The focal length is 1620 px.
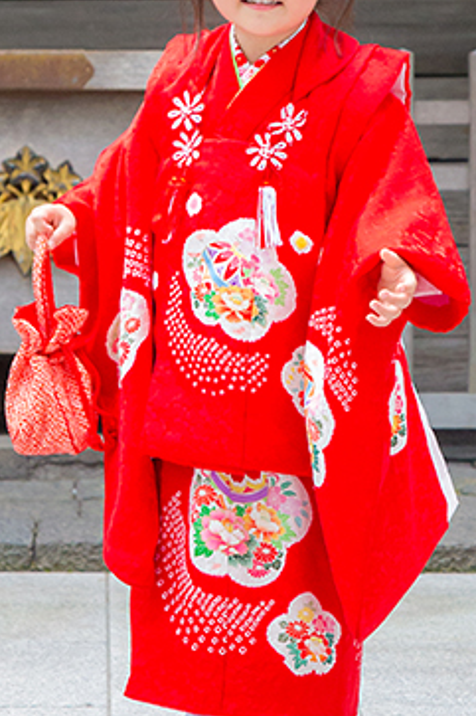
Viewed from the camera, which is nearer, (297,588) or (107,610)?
(297,588)

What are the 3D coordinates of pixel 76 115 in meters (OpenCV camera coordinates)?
(-0.42, -0.63, 4.17)

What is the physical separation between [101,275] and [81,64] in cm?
173

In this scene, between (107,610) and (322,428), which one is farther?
(107,610)

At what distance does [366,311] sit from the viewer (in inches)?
89.7

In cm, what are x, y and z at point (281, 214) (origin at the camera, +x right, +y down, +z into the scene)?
(6, -21, 232)

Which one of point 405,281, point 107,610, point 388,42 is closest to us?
point 405,281

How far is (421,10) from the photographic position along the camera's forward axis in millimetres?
5685

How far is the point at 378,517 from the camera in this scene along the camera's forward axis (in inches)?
92.7

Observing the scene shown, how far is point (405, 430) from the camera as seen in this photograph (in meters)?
2.43

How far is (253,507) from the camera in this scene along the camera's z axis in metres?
2.38

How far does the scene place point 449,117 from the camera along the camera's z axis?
428 centimetres

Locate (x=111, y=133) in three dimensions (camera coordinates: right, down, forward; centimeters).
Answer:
(-33, -58, 418)

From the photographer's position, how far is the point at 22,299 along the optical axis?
13.8 ft

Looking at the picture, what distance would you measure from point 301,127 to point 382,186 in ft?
0.49

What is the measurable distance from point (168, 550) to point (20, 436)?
0.92ft

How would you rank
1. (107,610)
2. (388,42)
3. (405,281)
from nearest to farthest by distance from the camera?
(405,281)
(107,610)
(388,42)

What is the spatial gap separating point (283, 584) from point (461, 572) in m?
1.37

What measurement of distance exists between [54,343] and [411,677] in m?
0.98

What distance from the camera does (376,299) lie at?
2252mm

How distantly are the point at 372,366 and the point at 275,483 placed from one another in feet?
0.75

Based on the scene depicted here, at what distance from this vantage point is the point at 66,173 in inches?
164

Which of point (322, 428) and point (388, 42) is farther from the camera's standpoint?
point (388, 42)
